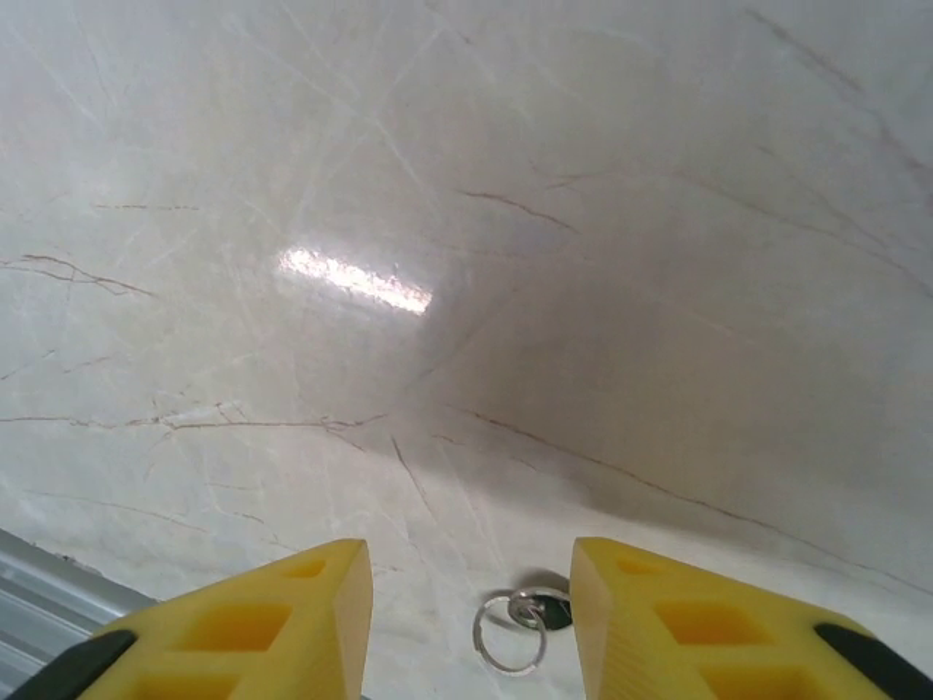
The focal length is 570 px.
Relative to the gripper's fingertips, the small key seen at x=550, y=610 is positioned 1.7 centimeters to the right, 2.8 centimeters down and 1.5 centimeters forward.
